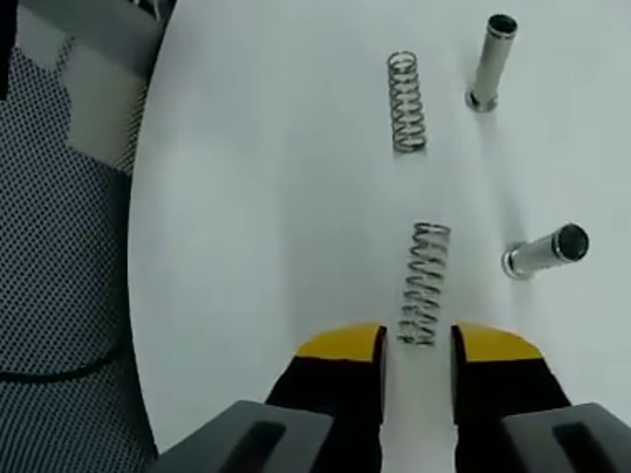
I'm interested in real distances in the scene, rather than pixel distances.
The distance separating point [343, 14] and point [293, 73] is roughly 5.1 cm.
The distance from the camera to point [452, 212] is 14.5 cm.
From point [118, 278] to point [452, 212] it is 19.8 cm.
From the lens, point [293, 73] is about 18.2 cm away.
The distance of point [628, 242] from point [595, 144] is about 5.4 cm.
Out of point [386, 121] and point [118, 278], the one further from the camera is point [118, 278].
